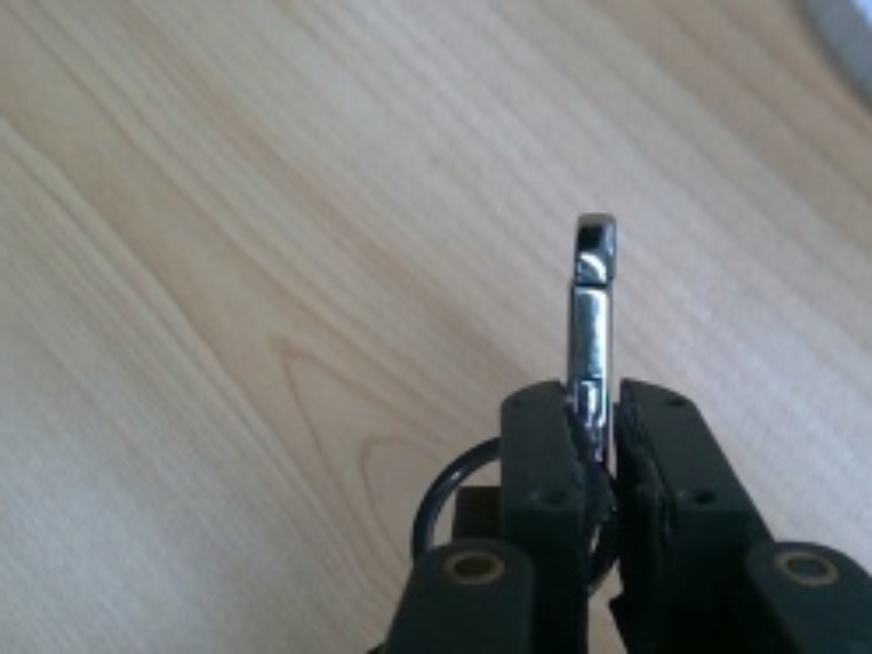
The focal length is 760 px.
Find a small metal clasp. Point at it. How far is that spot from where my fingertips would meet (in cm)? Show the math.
Where the fingertips would meet: pixel (587, 446), depth ~ 11.2 cm
Small metal clasp: pixel (590, 323), depth ~ 9.8 cm
Ahead = object depth - fingertip depth = 9.8 - 11.2 = -1.4 cm
Right of the fingertips ~ -0.1 cm
Down from the fingertips ~ -1.7 cm
Total distance = sqrt(ahead**2 + right**2 + down**2) = sqrt((-1.4)**2 + (-0.1)**2 + (-1.7)**2) = 2.2 cm
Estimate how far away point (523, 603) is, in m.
0.067
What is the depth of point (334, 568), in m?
0.167
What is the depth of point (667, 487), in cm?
8.0
